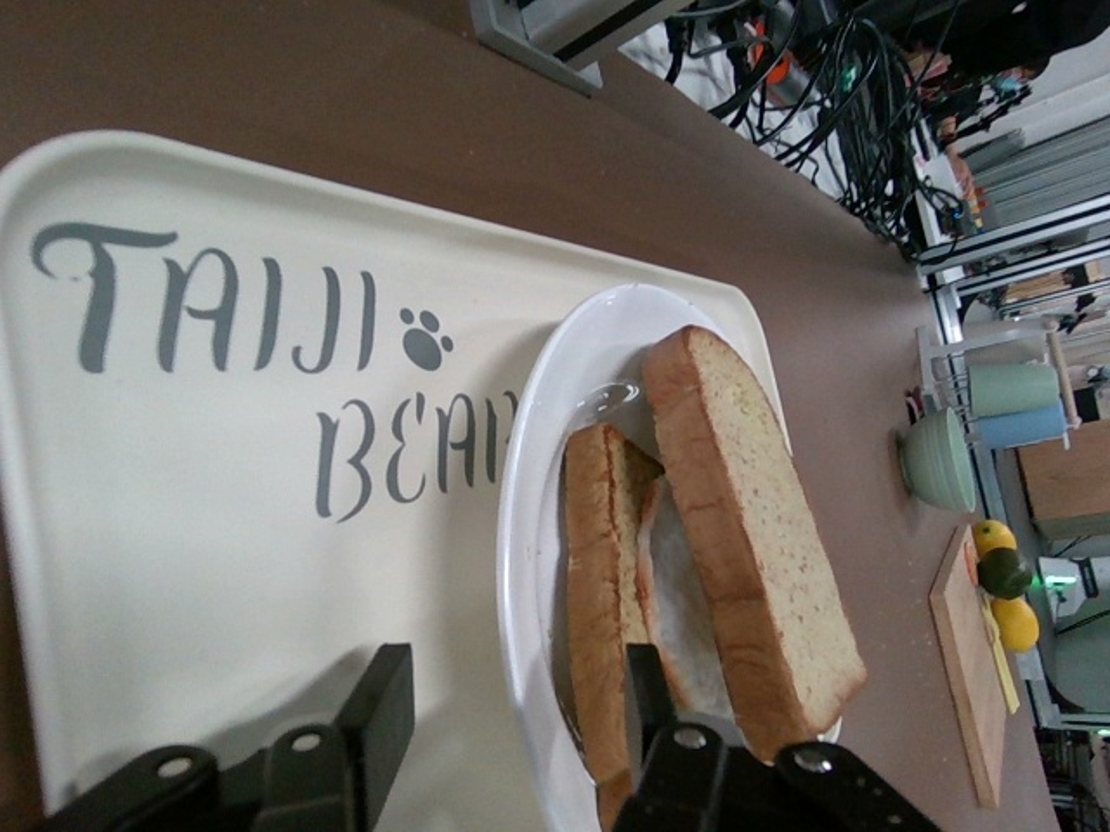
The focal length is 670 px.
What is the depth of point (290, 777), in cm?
10.3
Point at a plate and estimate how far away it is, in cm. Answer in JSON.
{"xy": [587, 363], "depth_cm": 21.9}
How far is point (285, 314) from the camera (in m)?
0.170
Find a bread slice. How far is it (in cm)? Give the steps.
Pixel: (607, 472)
Edges: (568, 625), (644, 625)
Size in pixels = 644 - 568 = 76 px
Real size ~ 2.3 cm
Depth = focal length * real size / size in pixels = 670 * 2.3 / 76 = 20.3 cm
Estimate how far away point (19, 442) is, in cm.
11.9
